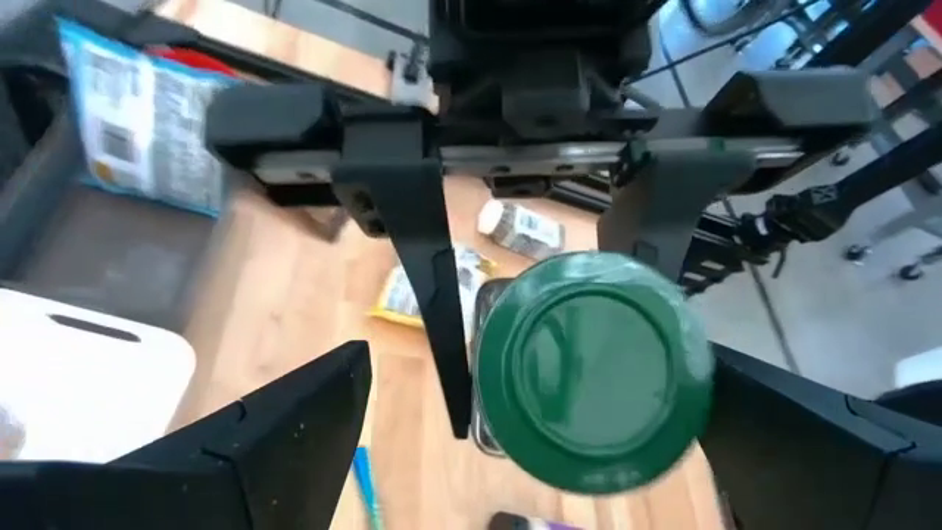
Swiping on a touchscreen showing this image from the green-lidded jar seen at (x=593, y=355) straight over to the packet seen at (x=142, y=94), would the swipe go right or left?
left
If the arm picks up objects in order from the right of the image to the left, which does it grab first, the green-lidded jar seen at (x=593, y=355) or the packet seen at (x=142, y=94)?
the green-lidded jar
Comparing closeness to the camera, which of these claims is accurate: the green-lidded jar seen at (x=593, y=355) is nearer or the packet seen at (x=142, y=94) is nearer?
the green-lidded jar is nearer
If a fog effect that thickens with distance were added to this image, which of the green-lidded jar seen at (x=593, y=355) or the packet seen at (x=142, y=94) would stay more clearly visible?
the green-lidded jar
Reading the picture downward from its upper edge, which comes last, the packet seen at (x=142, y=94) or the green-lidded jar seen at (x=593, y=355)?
the green-lidded jar
